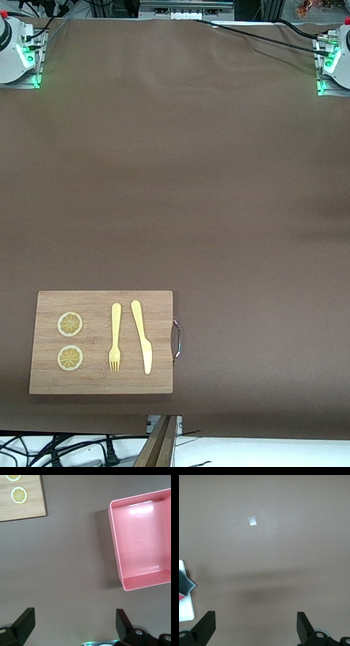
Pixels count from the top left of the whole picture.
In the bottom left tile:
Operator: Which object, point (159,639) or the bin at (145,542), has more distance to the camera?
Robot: The bin at (145,542).
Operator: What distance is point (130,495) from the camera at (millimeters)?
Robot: 535 mm.
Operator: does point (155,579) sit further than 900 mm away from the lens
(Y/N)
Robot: N.
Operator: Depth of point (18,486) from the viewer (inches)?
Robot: 20.3 in.
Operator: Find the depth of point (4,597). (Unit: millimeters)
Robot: 610 mm.
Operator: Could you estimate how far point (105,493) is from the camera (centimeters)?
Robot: 53.3 cm.
